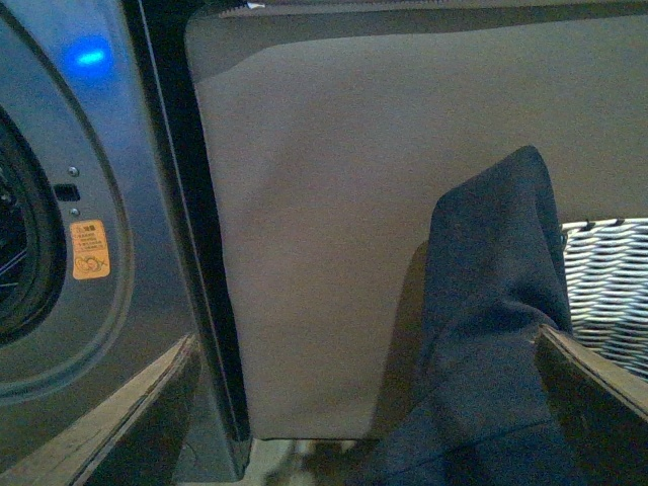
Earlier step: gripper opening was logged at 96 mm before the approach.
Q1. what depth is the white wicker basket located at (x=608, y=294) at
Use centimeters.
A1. It's roughly 40.2 cm from the lens.

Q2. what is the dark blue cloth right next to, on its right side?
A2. a white woven basket

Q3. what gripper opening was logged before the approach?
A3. 96 mm

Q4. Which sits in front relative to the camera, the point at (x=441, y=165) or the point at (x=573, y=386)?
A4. Should be the point at (x=573, y=386).

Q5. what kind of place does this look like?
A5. a laundry area

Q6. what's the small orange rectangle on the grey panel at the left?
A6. It's a warning sticker or label.

